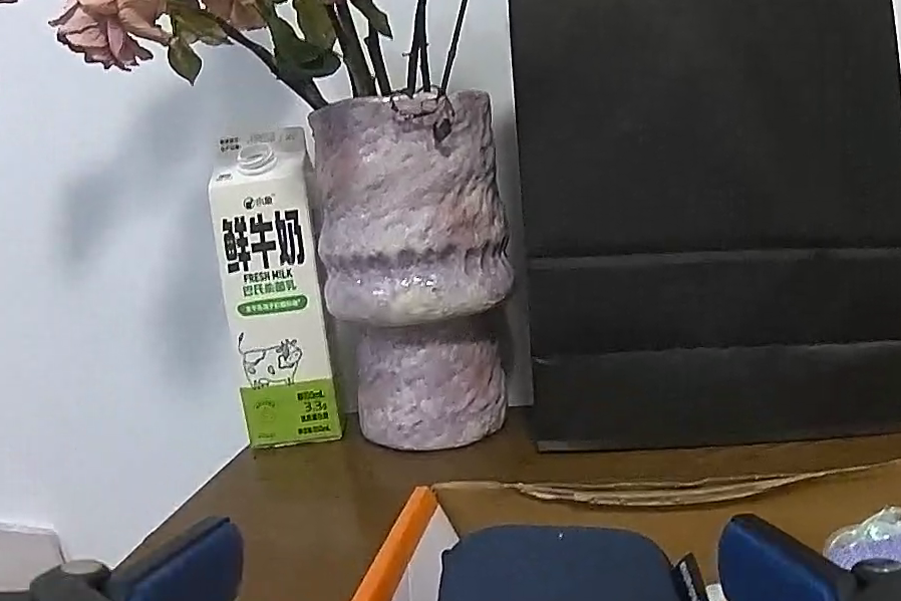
In terms of actual physical length, which is longer, the black paper bag @ column 707, row 196 or the milk carton @ column 273, row 296? Answer: The black paper bag
From the viewpoint of the camera, is the black paper bag @ column 707, row 196 to the right or left of the milk carton @ column 273, row 296? Answer: Right
What vertical direction in the picture is the milk carton @ column 273, row 296 from the black paper bag @ column 707, row 196, up or down? Answer: Down
